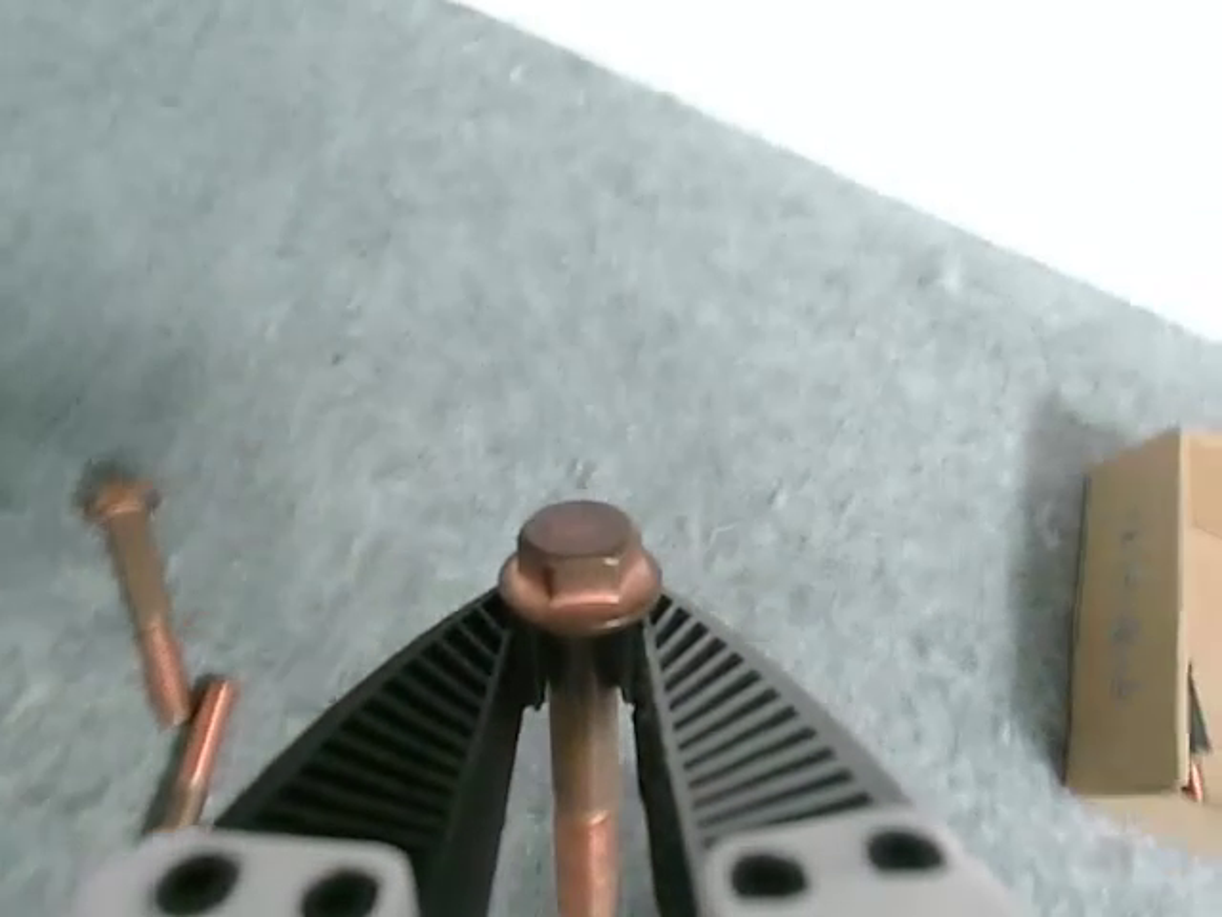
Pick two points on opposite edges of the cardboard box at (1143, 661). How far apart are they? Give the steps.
True size ≈ 15.9 cm
Edge pixels: (1143, 442), (1143, 828)
Apparent size = 828 - 442 = 386 px
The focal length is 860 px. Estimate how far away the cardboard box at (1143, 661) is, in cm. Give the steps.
Distance from the camera = focal length * true size / apparent size = 860 * 15.9 / 386 = 35.4 cm
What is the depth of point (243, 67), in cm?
34.9
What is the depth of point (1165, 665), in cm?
31.9
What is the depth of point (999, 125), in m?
0.40
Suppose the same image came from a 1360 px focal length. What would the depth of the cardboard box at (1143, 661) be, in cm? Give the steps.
Distance from the camera = focal length * true size / apparent size = 1360 * 15.9 / 386 = 56.0 cm
